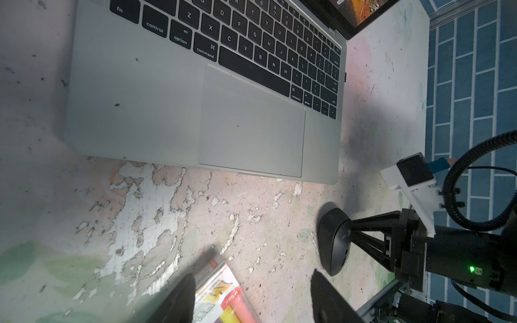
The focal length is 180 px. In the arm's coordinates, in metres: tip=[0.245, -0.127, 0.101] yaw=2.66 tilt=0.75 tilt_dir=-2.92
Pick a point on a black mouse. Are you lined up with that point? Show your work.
Black mouse: pixel (334, 225)
Going straight down, the gripper lands at: (196, 230)
Gap right in the image ≈ 0.191 m
Gap up in the image ≈ -0.023 m (as if seen from straight overhead; perspective puts the point's pixel above the landing spot)
Image right, in the arm's axes = (cos(yaw), sin(yaw)) = (cos(2.66), sin(2.66)) = (-0.886, 0.463)
Image up, in the arm's axes = (-sin(yaw), cos(yaw)) = (-0.463, -0.886)
Move = gap right · image right + gap up · image up = 0.191 · (-0.886, 0.463) + (-0.023) · (-0.463, -0.886) = (-0.159, 0.109) m
Target = tip + move = (0.245, -0.127) + (-0.159, 0.109) = (0.086, -0.018) m
Distance to move = √((-0.159)² + 0.109²) = 0.193 m
Lined up (within 0.02 m)? 0.193 ≥ 0.02, so no
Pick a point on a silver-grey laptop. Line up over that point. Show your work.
Silver-grey laptop: pixel (205, 83)
Going straight down, the gripper lands at: (196, 230)
Gap right in the image ≈ 0.005 m
Gap up in the image ≈ 0.123 m
Image right, in the arm's axes = (cos(yaw), sin(yaw)) = (cos(2.66), sin(2.66)) = (-0.886, 0.463)
Image up, in the arm's axes = (-sin(yaw), cos(yaw)) = (-0.463, -0.886)
Move = gap right · image right + gap up · image up = 0.005 · (-0.886, 0.463) + 0.123 · (-0.463, -0.886) = (-0.061, -0.107) m
Target = tip + move = (0.245, -0.127) + (-0.061, -0.107) = (0.184, -0.234) m
Distance to move = √((-0.061)² + (-0.107)²) = 0.123 m
Lined up before the move (within 0.02 m)? 0.123 ≥ 0.02, so no
